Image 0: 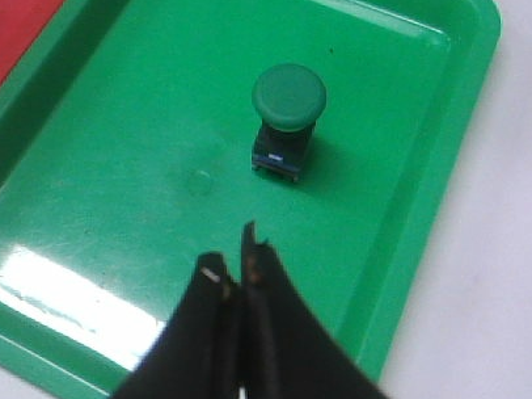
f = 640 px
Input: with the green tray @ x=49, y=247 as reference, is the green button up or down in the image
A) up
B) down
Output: A
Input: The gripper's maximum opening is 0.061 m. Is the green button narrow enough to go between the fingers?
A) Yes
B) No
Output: A
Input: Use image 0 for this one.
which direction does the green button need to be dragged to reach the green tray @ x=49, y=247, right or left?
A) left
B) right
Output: A
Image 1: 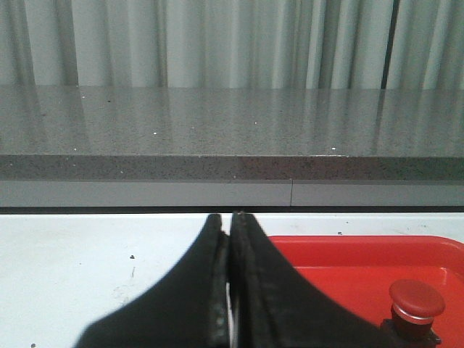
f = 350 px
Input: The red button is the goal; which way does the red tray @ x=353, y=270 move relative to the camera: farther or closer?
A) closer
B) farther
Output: A
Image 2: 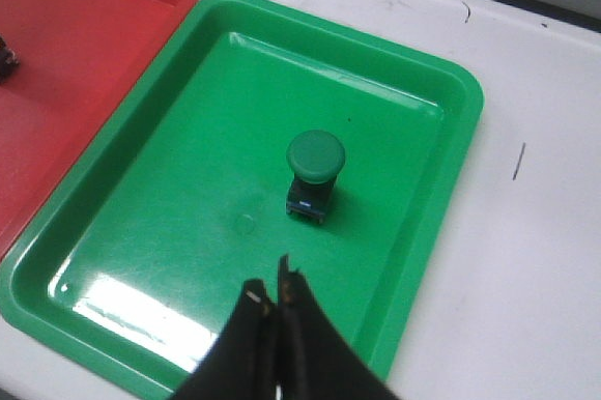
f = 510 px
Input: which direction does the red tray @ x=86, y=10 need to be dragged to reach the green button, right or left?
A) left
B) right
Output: B
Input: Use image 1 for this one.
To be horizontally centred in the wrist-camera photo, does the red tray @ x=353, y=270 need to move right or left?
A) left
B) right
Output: A
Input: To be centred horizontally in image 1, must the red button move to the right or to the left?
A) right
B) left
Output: B
